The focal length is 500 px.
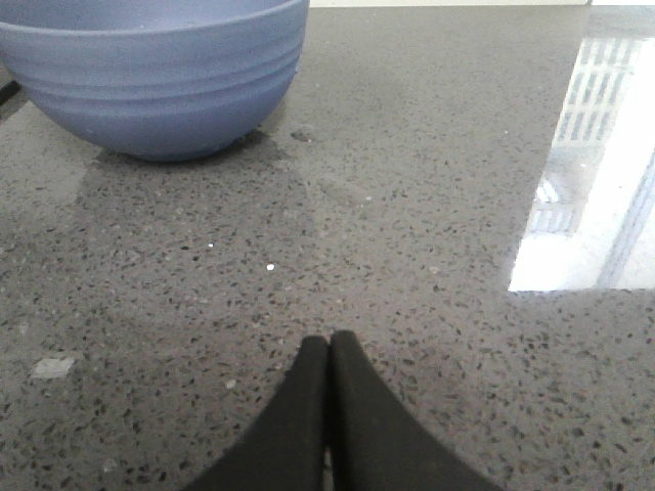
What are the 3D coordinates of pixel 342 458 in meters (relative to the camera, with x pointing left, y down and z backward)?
(-0.002, 0.037, -0.082)

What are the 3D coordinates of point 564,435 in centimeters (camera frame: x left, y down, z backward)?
(-6.3, 5.4, -13.7)

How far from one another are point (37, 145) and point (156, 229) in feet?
0.368

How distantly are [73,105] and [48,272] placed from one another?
69 mm

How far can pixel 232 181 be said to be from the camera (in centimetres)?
23.9

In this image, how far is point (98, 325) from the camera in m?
0.167

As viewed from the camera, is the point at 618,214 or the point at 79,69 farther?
the point at 618,214

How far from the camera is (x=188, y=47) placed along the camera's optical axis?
0.617 ft

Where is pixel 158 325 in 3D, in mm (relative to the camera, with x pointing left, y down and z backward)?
(57, 30, -166)

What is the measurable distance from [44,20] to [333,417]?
26.7cm

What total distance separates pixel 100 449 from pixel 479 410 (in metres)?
0.103

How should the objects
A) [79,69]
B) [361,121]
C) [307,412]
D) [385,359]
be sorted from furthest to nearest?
[361,121] > [79,69] > [385,359] > [307,412]

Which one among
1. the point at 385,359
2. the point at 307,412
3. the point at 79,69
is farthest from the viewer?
the point at 79,69

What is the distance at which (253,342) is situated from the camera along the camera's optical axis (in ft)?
0.528

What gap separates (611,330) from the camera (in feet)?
0.545

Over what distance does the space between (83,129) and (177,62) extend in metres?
0.058

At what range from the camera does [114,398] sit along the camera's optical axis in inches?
5.70

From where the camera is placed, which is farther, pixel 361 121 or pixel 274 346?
pixel 361 121

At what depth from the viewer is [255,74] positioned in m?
0.214

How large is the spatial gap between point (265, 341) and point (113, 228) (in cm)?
9.2

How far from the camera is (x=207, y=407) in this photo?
14.2 centimetres

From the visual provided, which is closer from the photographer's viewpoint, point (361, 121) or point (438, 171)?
point (438, 171)

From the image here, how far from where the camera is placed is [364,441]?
0.236 ft
